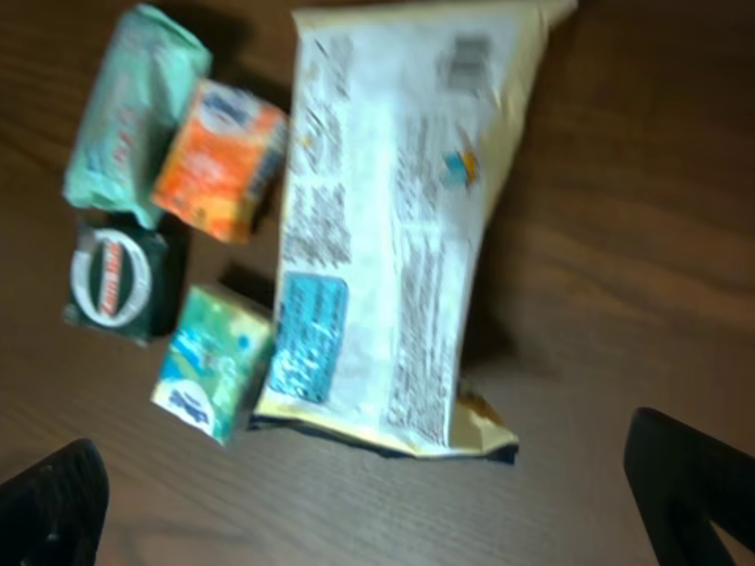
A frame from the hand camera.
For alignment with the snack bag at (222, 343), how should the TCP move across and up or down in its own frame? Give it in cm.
It's 6.7 cm left and 7.0 cm down in the gripper's frame.
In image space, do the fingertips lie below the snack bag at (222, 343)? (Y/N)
Y.
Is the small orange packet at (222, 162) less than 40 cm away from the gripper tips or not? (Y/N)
Y
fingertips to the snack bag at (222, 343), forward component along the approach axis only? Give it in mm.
Something like 157 mm.
